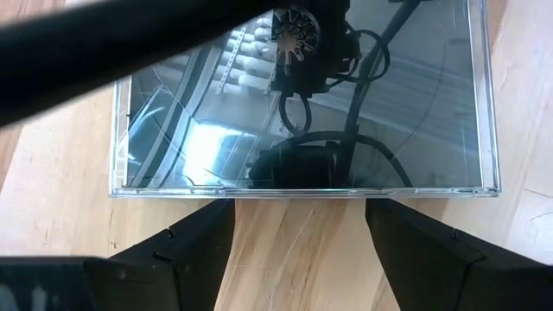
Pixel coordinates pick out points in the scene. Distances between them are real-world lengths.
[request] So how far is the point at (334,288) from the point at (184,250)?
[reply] about 8.5 centimeters
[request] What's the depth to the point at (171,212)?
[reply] about 12.7 centimeters
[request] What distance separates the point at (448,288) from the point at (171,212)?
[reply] about 10.8 centimeters
